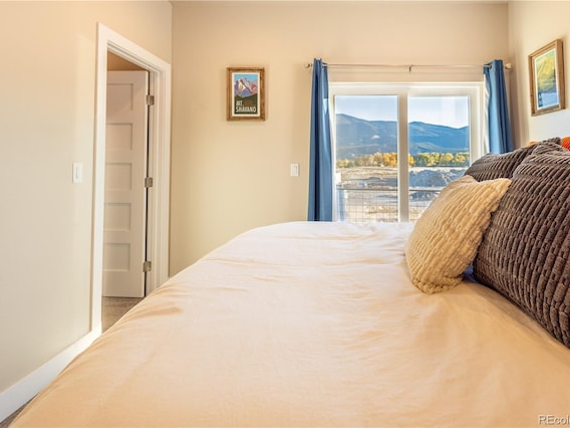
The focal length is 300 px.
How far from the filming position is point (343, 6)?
277 centimetres

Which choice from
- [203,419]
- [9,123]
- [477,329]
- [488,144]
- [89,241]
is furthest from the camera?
[488,144]

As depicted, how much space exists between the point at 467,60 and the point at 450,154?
0.85m

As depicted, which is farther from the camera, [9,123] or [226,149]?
[226,149]

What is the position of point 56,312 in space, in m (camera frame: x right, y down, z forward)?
(-1.33, 0.57, 1.72)

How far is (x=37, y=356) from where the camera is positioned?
1.60 meters

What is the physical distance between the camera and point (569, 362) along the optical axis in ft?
1.60

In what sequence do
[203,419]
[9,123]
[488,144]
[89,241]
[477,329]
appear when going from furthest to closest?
[488,144] → [89,241] → [9,123] → [477,329] → [203,419]

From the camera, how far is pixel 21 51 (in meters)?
1.47

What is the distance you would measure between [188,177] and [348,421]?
2.76m

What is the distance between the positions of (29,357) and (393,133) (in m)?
3.17

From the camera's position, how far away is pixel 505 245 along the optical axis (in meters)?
0.68

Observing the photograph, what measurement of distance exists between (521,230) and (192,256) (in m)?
2.68

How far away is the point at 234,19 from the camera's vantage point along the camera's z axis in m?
2.81

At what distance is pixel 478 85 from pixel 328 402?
332cm

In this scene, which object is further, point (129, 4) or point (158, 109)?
point (158, 109)

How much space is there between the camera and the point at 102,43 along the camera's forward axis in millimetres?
1989

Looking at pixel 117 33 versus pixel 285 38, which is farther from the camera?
pixel 285 38

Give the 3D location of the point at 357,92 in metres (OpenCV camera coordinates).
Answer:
(0.71, -1.18, 2.92)

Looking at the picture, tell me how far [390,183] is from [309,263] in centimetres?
215

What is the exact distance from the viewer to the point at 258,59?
282 cm

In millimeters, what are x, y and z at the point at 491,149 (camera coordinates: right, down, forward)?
(1860, -584, 2715)

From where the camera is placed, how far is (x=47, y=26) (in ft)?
5.24
